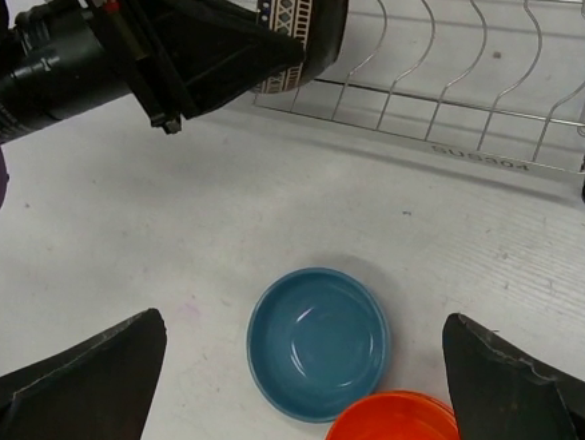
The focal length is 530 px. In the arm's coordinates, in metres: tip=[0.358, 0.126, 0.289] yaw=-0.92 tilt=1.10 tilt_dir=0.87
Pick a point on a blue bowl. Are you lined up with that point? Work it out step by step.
Blue bowl: pixel (317, 332)
Spot straight below the gripper: (460, 343)
Error right in the image ≈ -0.116 m
Error up in the image ≈ 0.010 m
Image right, in the arm's axes = (cos(yaw), sin(yaw)) = (cos(-0.92), sin(-0.92)) = (0.606, -0.796)
Image up, in the arm's axes = (-sin(yaw), cos(yaw)) = (0.796, 0.606)
Move = error right × image right + error up × image up = -0.116 × (0.606, -0.796) + 0.010 × (0.796, 0.606) = (-0.062, 0.098) m
Goal = tip + move = (0.358, 0.126) + (-0.062, 0.098) = (0.296, 0.224) m
Distance to move = √((-0.062)² + 0.098²) = 0.116 m
Lined up (within 0.02 m)? 0.116 ≥ 0.02, so no
